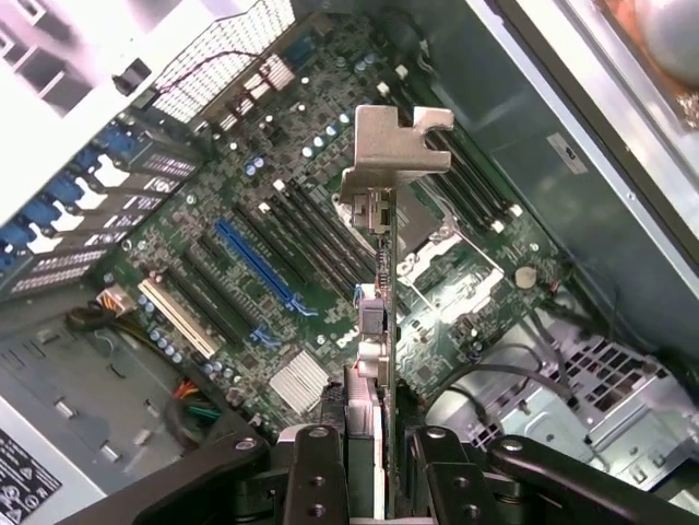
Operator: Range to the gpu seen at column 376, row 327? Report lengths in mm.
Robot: 142 millimeters
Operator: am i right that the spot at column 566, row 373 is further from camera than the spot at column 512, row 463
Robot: yes
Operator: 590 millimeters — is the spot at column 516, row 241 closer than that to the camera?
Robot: yes
